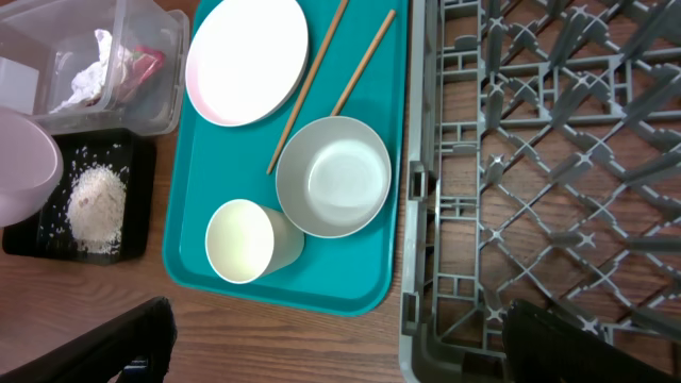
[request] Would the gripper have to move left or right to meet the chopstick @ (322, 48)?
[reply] left
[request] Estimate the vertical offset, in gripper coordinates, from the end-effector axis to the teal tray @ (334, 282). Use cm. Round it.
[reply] 17 cm down
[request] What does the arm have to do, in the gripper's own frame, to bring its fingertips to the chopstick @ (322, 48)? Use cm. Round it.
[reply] 2 cm left, 5 cm up and 37 cm forward
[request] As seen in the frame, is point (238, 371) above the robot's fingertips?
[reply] no
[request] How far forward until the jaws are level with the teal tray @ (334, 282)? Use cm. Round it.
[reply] 22 cm
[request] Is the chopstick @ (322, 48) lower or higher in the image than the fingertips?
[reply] higher
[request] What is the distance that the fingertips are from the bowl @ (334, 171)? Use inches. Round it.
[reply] 11 in
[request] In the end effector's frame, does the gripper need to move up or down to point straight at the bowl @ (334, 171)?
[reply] down
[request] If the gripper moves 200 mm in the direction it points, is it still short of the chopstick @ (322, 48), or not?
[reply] yes
